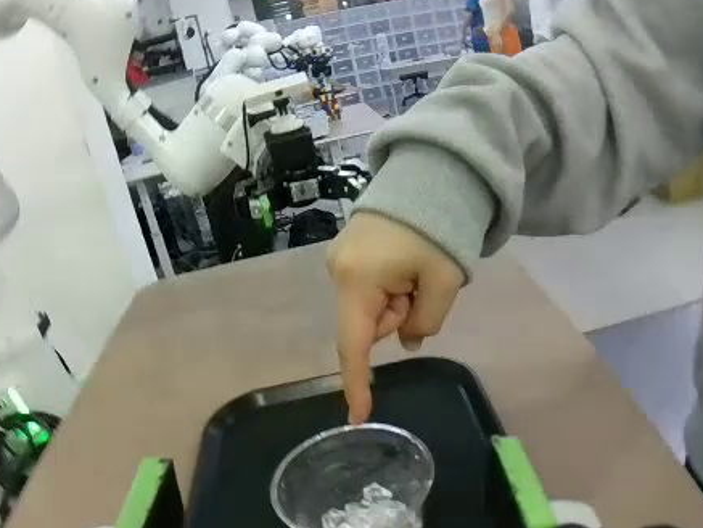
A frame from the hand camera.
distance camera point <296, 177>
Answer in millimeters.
Somewhere near 620 mm.

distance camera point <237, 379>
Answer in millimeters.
Somewhere near 628 mm.

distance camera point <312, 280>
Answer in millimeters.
Somewhere near 832 mm.

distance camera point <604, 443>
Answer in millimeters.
Somewhere near 432 mm.

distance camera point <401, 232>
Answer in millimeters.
Somewhere near 326 mm.

